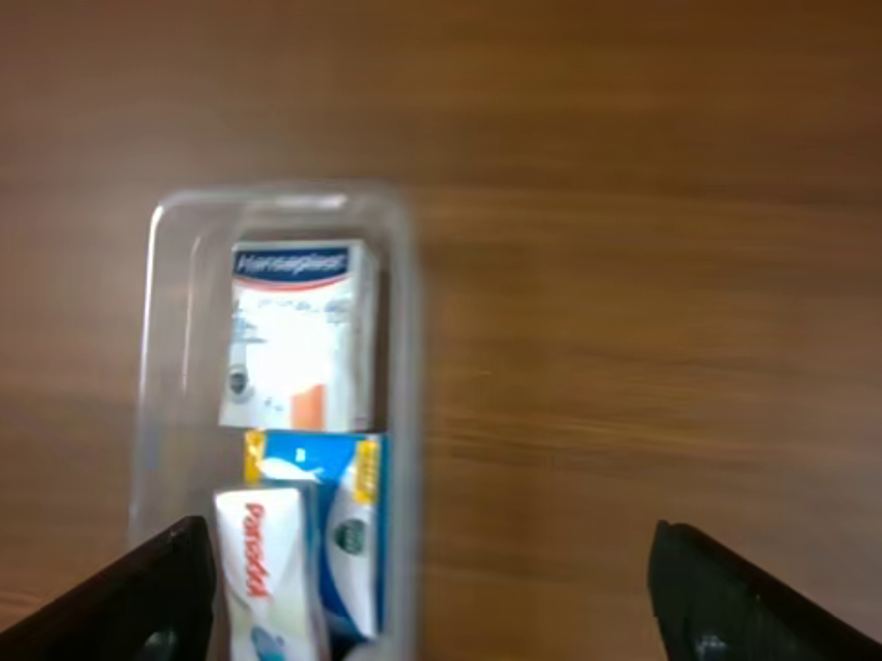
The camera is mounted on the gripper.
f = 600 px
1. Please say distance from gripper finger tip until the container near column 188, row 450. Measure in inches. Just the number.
12.9
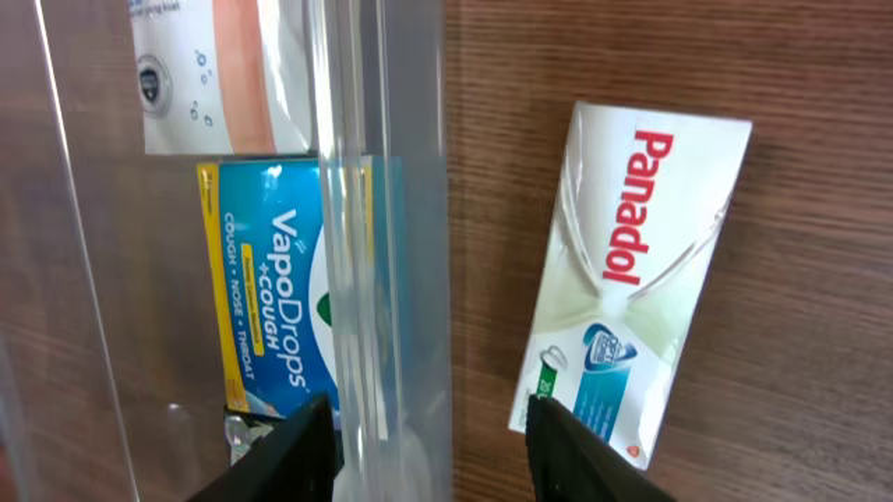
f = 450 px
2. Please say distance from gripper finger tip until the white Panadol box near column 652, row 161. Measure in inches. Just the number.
3.8
